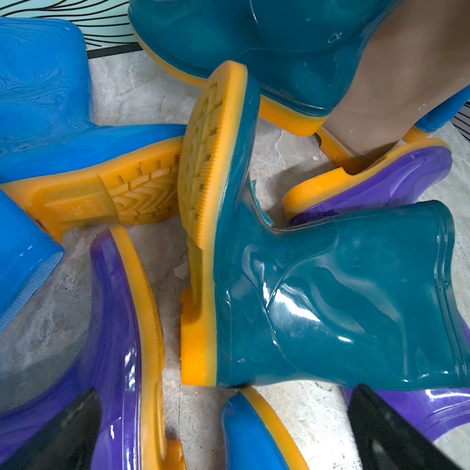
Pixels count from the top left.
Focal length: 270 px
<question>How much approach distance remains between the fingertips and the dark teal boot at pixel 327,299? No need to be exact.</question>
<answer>5 in</answer>
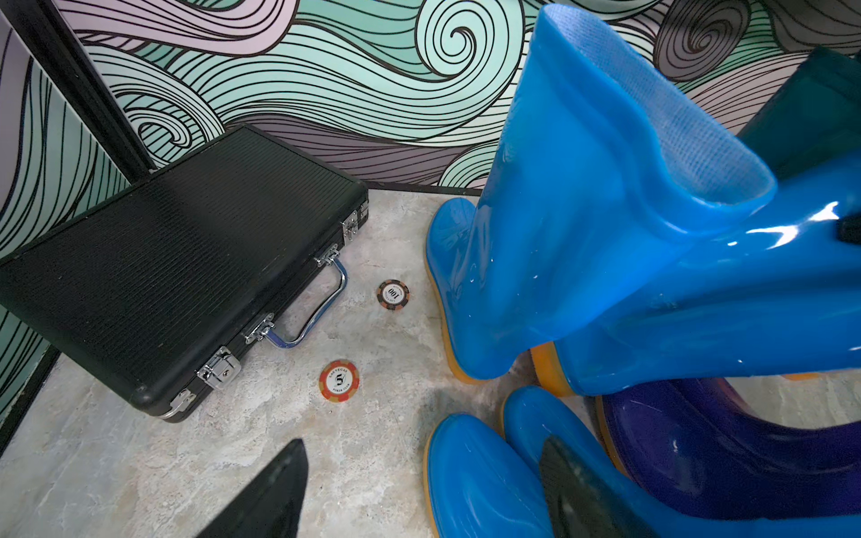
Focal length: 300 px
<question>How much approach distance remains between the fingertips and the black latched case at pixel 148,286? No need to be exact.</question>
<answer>7 in</answer>
